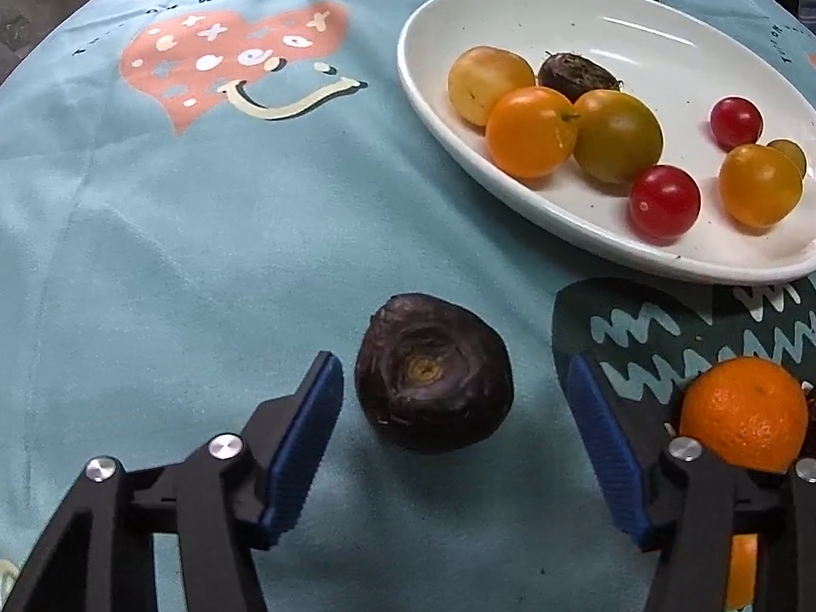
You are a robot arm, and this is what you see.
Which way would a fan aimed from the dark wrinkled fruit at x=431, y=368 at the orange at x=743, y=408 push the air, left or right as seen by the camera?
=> Right
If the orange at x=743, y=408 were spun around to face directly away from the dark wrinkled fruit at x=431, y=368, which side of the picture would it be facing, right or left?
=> Right
